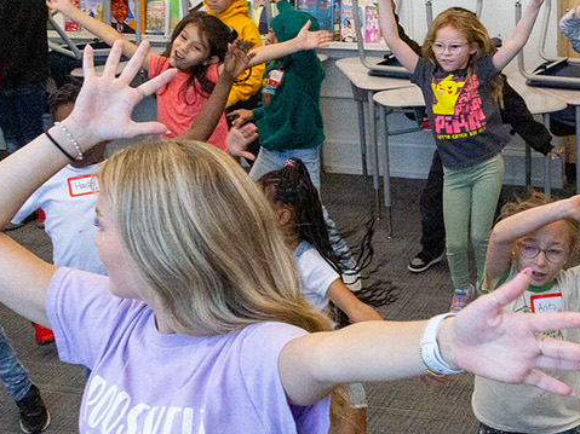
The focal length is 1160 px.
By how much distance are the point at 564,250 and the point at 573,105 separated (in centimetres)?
265

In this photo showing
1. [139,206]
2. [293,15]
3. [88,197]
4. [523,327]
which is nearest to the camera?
[523,327]

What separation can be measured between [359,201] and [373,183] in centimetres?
15

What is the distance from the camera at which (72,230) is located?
2861 millimetres

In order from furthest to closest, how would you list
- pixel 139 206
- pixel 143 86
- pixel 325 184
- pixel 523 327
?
pixel 325 184, pixel 143 86, pixel 139 206, pixel 523 327

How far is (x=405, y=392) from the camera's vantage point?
3.58 meters

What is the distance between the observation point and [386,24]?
154 inches

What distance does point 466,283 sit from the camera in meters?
4.19

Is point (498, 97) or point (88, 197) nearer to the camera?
point (88, 197)

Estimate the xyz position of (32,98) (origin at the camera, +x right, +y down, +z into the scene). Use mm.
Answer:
(-1156, -537, 5495)

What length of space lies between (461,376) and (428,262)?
1.18m

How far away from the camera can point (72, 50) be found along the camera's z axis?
20.4ft

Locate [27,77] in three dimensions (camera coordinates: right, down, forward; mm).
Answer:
(-1161, -622, 5422)

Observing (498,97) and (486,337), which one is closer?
(486,337)

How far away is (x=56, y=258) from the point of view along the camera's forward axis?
287 centimetres

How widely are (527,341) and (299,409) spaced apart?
0.37 metres

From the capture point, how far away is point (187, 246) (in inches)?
50.7

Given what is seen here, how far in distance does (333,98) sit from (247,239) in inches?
202

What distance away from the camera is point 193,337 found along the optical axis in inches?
54.4

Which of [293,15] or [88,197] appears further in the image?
[293,15]

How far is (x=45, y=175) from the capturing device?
1.59 m

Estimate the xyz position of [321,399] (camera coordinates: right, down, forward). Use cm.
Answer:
(4, 21, 132)

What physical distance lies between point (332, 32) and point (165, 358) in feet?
15.9
